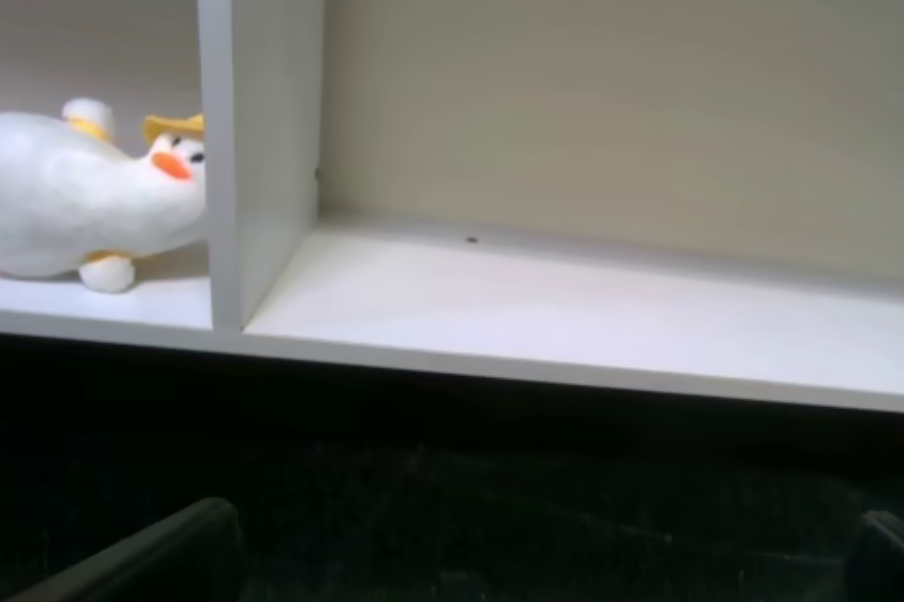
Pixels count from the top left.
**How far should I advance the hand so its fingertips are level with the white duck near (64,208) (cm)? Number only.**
20.5

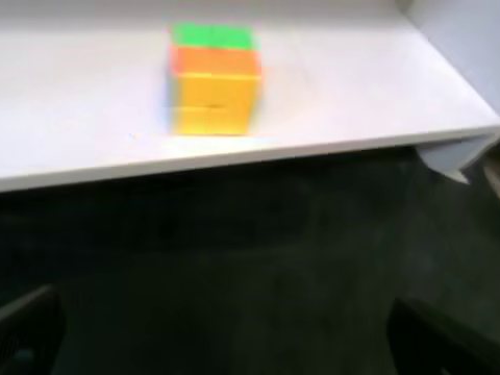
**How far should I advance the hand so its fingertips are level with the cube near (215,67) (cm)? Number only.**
13.0

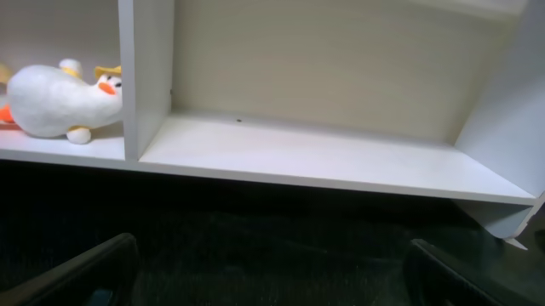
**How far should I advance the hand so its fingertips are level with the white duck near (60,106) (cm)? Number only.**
20.5

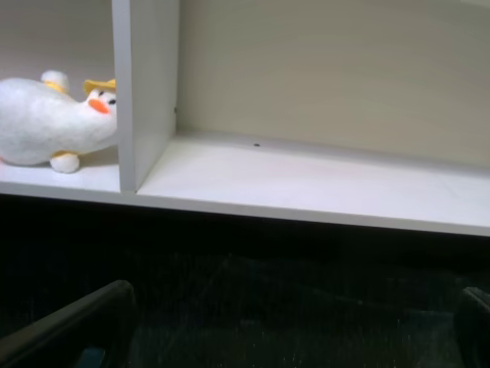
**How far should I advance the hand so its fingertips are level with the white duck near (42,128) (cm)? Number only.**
20.5

